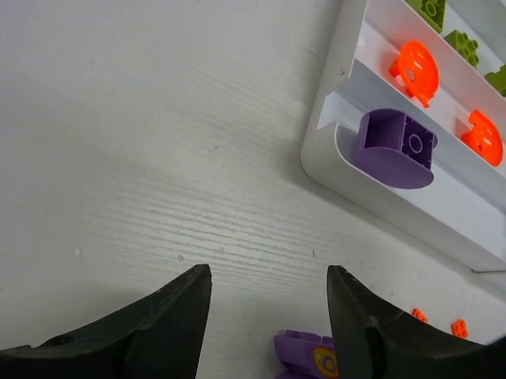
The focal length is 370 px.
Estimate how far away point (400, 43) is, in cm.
31.7
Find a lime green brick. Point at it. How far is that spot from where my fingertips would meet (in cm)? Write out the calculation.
Where the fingertips would meet: at (273, 273), depth ≈ 14.9 cm
Lime green brick: at (466, 46), depth ≈ 34.8 cm
Forward = object depth - fingertip depth = 34.8 - 14.9 = 19.9 cm
Right of the fingertips ≈ 17.5 cm
Down from the fingertips ≈ -19.2 cm
Straight-line distance = sqrt(forward^2 + right^2 + down^2) = sqrt(19.9^2 + 17.5^2 + (-19.2)^2) = 32.7 cm
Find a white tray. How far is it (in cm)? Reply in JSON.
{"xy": [478, 208], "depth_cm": 35.6}
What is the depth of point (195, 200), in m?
0.208
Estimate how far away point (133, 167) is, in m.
0.192
